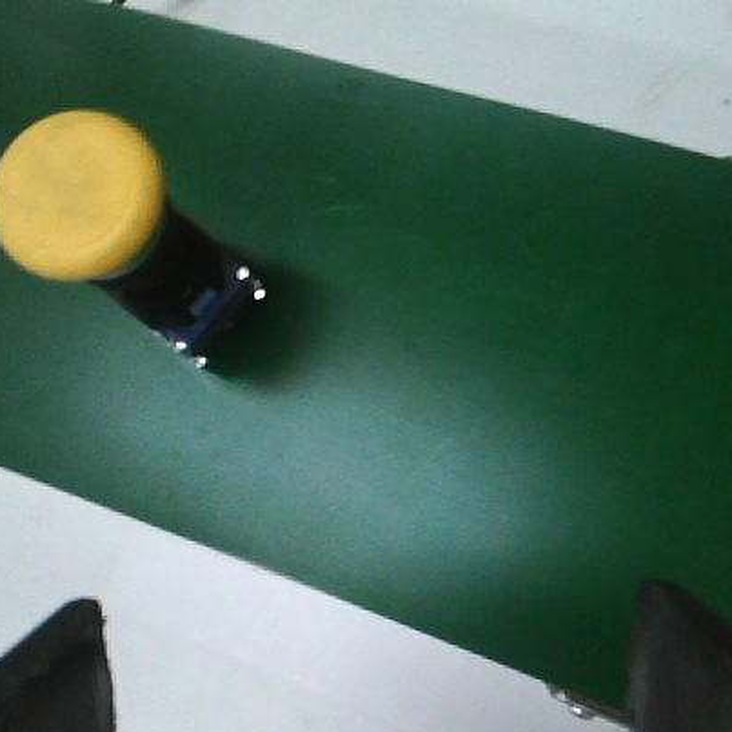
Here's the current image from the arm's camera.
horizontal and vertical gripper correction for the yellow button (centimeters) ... left: 6, up: 5
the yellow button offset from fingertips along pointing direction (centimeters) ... 7
